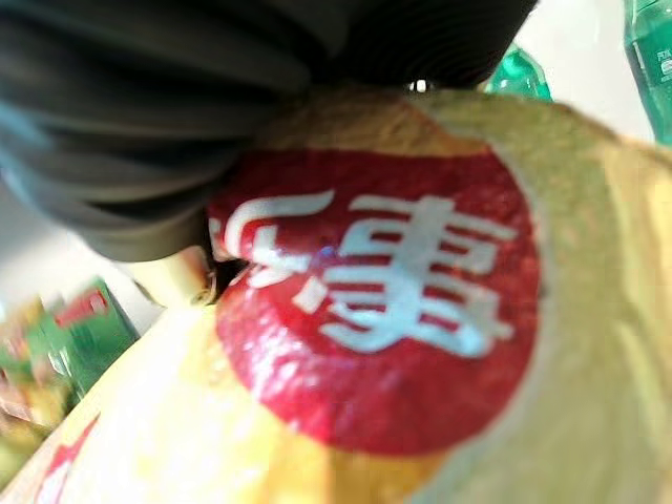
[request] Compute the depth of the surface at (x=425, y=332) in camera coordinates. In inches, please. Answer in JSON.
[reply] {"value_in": 2.6}
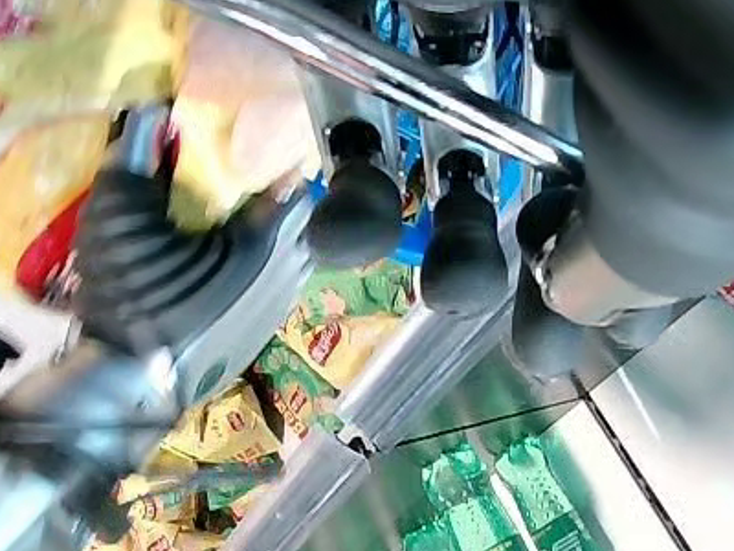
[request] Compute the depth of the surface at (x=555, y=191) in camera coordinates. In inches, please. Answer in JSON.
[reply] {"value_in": 4.5}
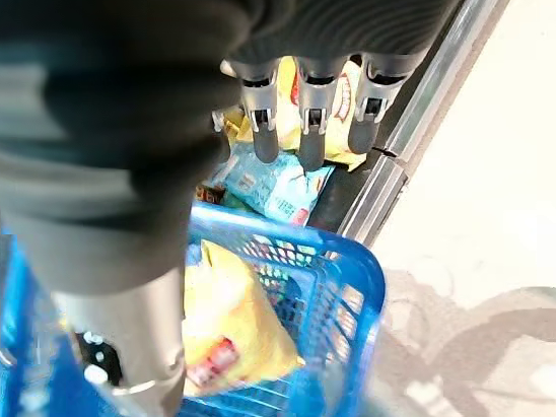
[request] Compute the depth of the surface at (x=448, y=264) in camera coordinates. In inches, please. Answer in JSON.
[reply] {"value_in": 23.3}
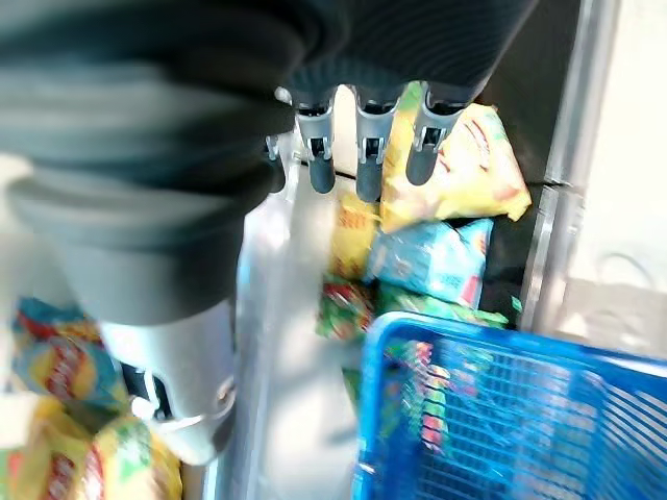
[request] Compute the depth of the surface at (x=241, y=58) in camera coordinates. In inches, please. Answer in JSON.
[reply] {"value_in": 2.0}
